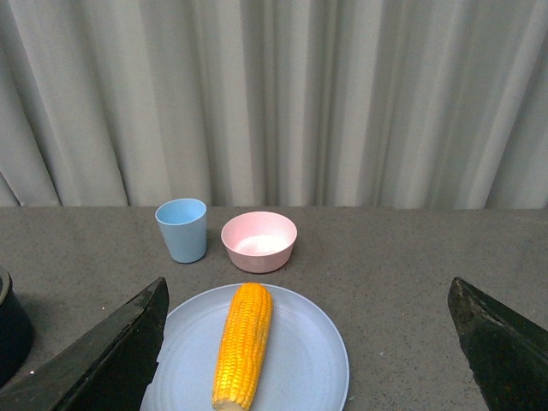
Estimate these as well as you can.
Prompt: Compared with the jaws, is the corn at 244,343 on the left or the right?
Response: left

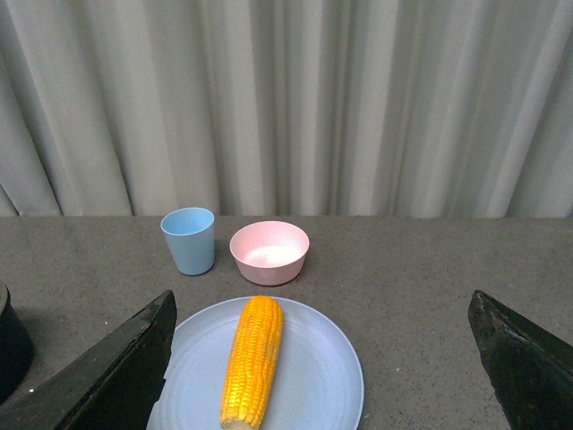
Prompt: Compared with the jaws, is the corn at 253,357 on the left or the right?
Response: left

